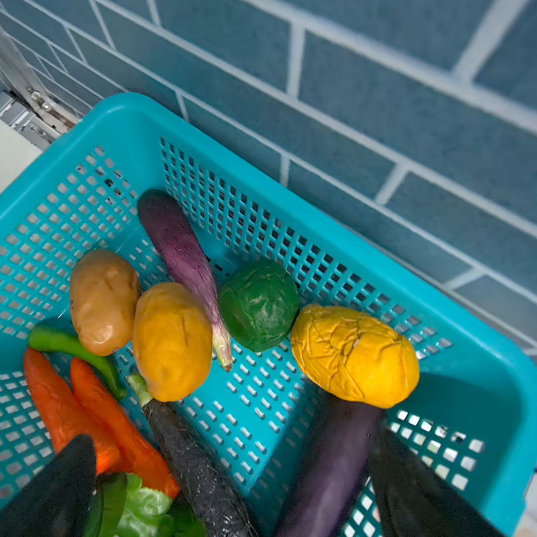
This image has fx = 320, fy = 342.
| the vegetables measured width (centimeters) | 6.2 |
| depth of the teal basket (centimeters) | 25.2 |
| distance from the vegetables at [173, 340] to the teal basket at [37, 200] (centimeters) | 14.7 |
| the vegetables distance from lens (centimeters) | 24.1 |
